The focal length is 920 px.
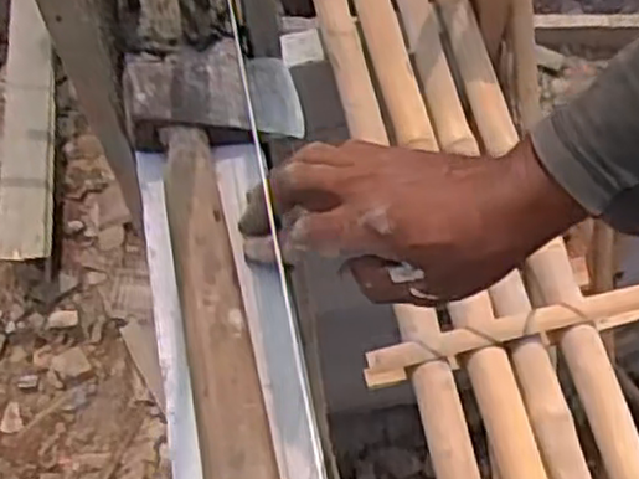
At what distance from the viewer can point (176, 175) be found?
518 millimetres

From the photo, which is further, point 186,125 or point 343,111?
point 343,111

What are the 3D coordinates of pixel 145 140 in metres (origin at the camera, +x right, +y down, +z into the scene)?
(-0.099, -0.056, 0.530)

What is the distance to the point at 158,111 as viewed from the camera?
52.8 centimetres

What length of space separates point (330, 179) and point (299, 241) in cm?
3.6

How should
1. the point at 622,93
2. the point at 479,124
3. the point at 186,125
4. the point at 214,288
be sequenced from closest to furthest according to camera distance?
the point at 622,93 → the point at 214,288 → the point at 186,125 → the point at 479,124

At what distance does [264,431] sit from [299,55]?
4.405ft

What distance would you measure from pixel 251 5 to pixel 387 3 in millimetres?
1157

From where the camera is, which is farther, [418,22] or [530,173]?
[418,22]

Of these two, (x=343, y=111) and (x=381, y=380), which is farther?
(x=343, y=111)

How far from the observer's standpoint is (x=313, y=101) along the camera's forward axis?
5.546 ft

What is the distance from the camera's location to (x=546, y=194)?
43.4cm

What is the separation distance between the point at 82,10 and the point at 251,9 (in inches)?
4.05

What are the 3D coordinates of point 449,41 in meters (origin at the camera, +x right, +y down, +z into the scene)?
(0.231, -0.350, 1.628)

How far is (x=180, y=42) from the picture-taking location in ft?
1.940

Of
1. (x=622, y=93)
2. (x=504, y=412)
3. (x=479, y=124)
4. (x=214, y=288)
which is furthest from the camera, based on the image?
(x=479, y=124)

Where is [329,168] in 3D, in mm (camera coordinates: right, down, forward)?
(5, -37, 479)

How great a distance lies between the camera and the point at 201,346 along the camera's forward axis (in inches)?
18.10

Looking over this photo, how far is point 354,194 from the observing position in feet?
1.539

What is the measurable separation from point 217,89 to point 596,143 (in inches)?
9.21

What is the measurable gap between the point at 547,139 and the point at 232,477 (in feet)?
0.709

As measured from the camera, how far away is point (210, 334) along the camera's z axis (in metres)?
0.462

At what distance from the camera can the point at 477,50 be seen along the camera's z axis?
1.595 metres
